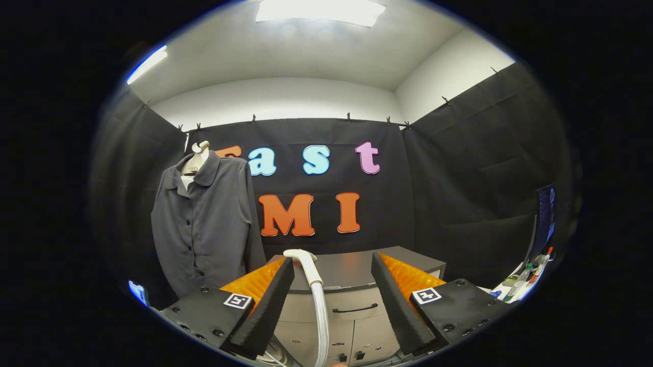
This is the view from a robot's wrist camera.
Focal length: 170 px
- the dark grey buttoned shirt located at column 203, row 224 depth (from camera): 40.0cm
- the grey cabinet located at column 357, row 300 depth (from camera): 32.1cm
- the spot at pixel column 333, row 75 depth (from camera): 217.0cm
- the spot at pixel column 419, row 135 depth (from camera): 119.0cm
